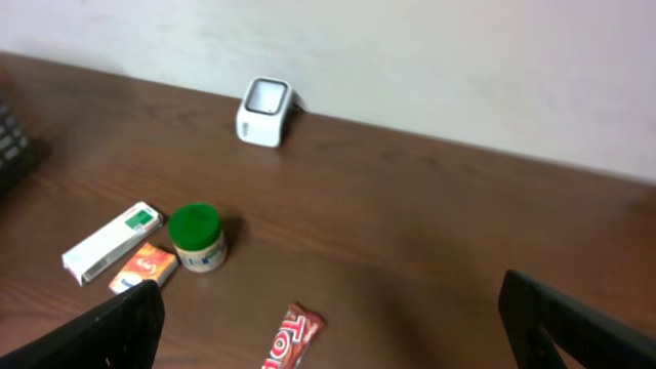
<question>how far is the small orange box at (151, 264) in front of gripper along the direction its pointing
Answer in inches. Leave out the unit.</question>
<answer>11.5</answer>
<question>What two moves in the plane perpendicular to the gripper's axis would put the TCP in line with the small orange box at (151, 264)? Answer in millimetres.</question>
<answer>240 left, 219 down</answer>
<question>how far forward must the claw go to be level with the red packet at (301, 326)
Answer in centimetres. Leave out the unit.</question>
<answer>22.5</answer>
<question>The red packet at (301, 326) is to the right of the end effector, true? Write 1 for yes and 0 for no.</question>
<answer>0</answer>
